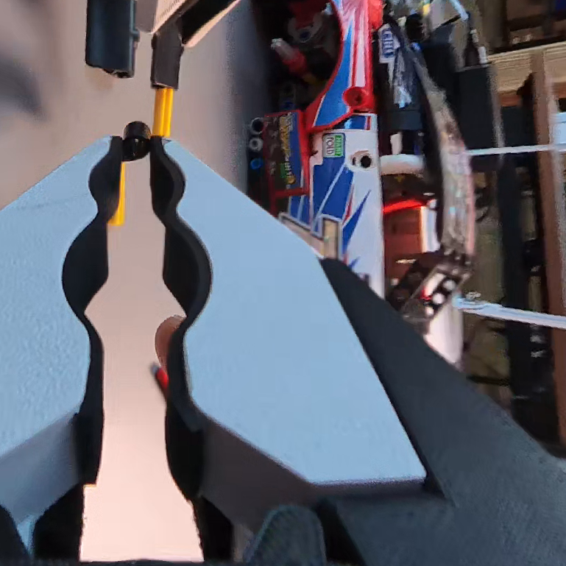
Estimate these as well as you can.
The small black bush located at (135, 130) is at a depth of 13.7 cm.
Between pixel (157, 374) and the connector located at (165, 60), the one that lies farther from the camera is pixel (157, 374).
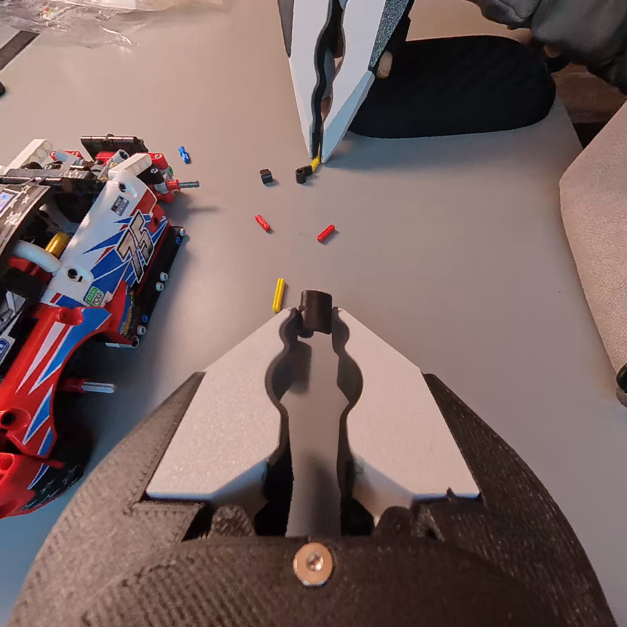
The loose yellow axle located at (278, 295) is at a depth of 20.1 cm.
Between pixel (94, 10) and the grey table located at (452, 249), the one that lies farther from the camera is pixel (94, 10).
